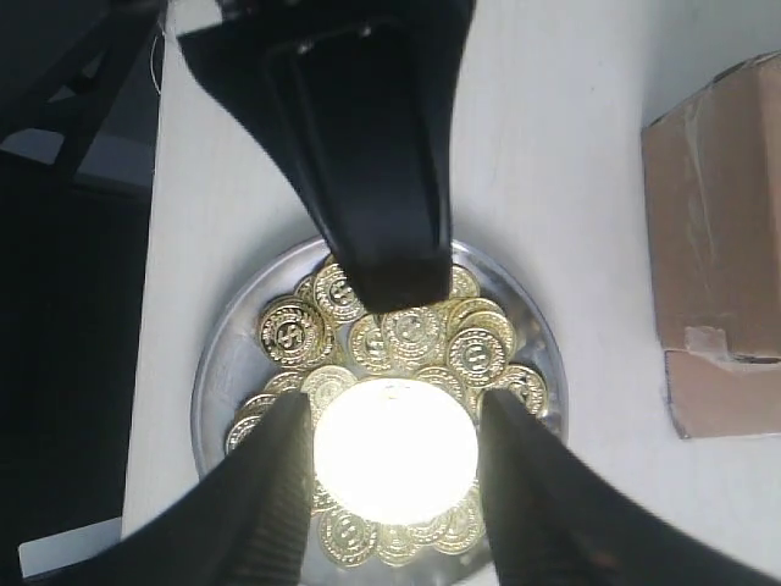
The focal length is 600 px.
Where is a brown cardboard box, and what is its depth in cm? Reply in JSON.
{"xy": [712, 153], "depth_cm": 29.0}
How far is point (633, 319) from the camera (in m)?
0.354
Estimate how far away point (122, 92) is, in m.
0.411
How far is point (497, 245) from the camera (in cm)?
35.0
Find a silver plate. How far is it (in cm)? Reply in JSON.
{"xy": [234, 369], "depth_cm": 33.0}
